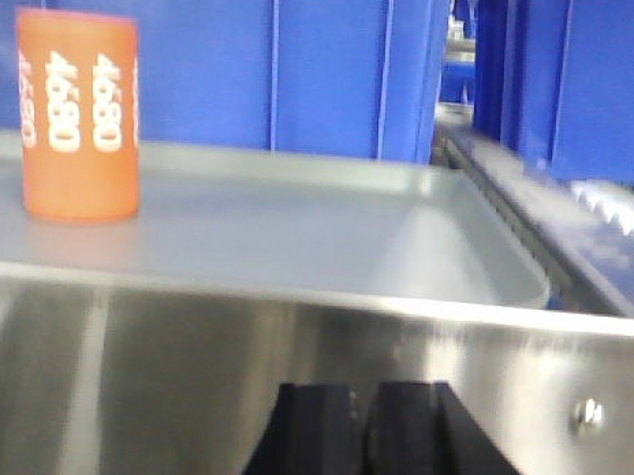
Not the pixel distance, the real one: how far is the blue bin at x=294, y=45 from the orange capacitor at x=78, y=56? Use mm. approximately 168 mm
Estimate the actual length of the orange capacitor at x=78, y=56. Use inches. approximately 3.2 in
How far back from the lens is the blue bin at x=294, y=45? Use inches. approximately 16.1 in
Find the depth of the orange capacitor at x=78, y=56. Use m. approximately 0.264 m
